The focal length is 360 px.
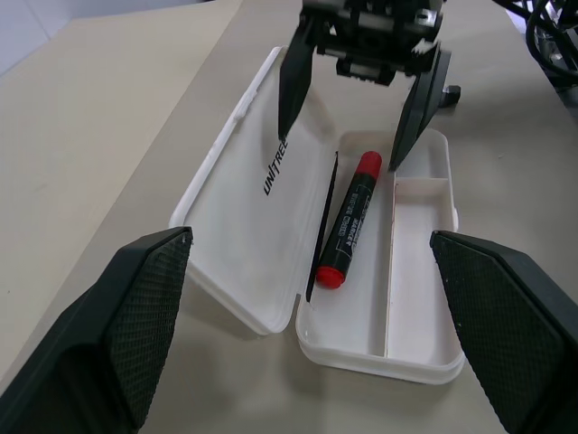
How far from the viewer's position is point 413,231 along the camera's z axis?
24.4 centimetres

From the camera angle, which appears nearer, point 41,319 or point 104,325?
point 104,325

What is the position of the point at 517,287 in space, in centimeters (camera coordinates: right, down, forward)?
(4.3, 1.3, 6.6)

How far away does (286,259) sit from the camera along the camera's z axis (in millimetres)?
215

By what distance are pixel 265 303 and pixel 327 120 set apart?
16.9 centimetres

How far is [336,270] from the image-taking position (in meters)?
0.214

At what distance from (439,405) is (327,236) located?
0.393 feet

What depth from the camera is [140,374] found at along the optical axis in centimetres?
6.8

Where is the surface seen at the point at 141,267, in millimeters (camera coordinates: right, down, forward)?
(-29, 9, 70)

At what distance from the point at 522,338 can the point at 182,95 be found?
46.0 cm

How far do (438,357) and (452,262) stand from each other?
0.122m

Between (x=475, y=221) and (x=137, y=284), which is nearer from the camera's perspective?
(x=137, y=284)

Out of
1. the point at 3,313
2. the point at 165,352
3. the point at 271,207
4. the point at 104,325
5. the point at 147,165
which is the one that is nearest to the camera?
the point at 104,325

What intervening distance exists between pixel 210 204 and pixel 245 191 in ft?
0.102

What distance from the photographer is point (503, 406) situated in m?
0.069

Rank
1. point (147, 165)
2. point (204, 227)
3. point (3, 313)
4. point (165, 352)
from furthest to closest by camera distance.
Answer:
1. point (147, 165)
2. point (3, 313)
3. point (204, 227)
4. point (165, 352)

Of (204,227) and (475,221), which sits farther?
(475,221)

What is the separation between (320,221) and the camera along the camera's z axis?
0.251m

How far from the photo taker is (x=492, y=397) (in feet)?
0.239

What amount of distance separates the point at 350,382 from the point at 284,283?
0.212 ft

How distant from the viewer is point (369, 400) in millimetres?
184

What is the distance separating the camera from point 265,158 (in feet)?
0.692

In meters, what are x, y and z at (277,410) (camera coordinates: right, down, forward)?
(-0.006, 0.101, 0.188)
